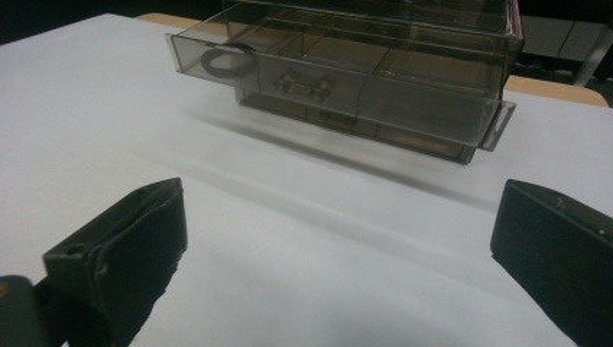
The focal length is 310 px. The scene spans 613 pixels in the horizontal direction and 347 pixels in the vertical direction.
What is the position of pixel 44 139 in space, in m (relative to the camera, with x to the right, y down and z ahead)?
(-0.248, -0.033, 0.295)

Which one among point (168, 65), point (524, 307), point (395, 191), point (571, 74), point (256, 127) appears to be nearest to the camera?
point (524, 307)

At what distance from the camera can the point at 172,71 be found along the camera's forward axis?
1.323 feet

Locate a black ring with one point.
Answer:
[227,61]

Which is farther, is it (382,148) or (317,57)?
(382,148)

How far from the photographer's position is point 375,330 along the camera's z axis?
16.9cm

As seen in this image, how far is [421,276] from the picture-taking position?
192mm

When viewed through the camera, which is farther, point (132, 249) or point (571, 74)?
point (571, 74)

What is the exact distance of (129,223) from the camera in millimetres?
64

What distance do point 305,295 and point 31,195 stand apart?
0.228m

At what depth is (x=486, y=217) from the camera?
226 mm

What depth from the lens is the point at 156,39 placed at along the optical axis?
1.603ft

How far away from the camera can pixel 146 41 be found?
485 millimetres

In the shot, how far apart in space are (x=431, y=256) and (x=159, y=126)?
0.270 m

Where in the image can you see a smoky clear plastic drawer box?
(376,68)

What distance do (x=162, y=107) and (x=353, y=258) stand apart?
26.1 cm

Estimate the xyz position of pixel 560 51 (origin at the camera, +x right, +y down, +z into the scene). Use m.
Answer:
(1.077, -0.520, 1.315)

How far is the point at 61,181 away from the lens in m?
0.253

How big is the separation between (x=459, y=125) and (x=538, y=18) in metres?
1.546
